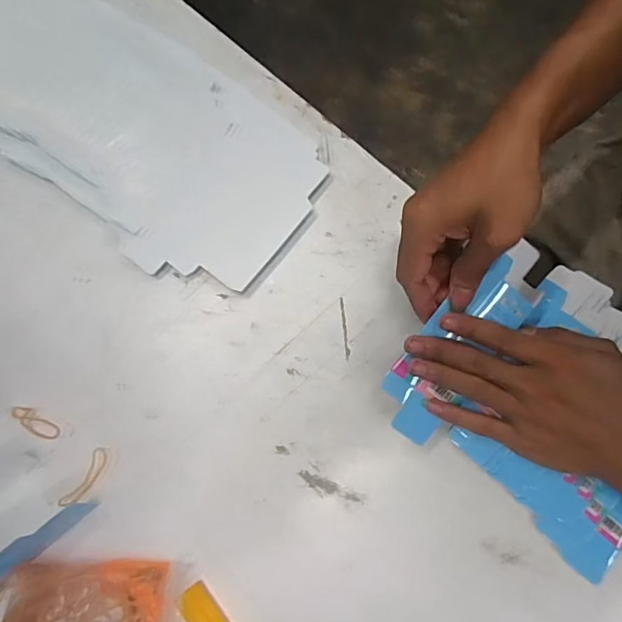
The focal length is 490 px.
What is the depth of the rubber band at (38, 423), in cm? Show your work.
Edge pixels: (12, 408), (58, 438)
Real size ≈ 4.4 cm
Size in pixels = sqrt((58 - 12)^2 + (438 - 408)^2) = 55 px
Depth = focal length * real size / size in pixels = 490 * 4.4 / 55 = 39.2 cm
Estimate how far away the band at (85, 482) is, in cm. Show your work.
Edge pixels: (105, 448), (62, 507)
Real size ≈ 5.7 cm
Size in pixels = sqrt((105 - 62)^2 + (507 - 448)^2) = 73 px
Depth = focal length * real size / size in pixels = 490 * 5.7 / 73 = 38.3 cm
